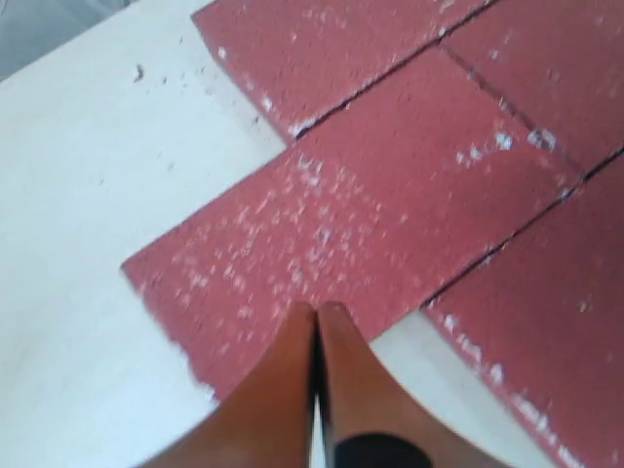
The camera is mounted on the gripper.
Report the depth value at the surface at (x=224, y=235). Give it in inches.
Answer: 10.6 inches
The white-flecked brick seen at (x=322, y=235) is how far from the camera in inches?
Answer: 10.4 inches
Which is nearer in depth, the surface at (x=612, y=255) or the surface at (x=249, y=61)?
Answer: the surface at (x=612, y=255)
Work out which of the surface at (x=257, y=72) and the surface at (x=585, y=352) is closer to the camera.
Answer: the surface at (x=585, y=352)
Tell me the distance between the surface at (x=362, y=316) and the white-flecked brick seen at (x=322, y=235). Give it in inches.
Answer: 1.9 inches
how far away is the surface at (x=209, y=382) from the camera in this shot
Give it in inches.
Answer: 9.8 inches
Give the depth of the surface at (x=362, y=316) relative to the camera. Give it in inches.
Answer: 9.8 inches
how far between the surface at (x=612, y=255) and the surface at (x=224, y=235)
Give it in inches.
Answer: 8.0 inches
